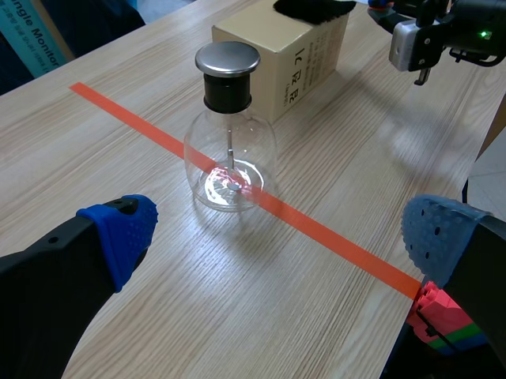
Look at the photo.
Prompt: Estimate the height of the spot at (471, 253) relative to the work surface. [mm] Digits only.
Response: 205

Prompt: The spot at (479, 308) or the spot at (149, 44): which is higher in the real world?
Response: spot at (479, 308)

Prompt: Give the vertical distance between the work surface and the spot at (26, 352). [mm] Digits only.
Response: 209

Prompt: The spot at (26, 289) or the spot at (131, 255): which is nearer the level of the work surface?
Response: spot at (131, 255)

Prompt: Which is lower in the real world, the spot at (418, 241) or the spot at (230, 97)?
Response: spot at (230, 97)

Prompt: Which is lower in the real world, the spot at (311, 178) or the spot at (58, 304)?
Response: spot at (311, 178)

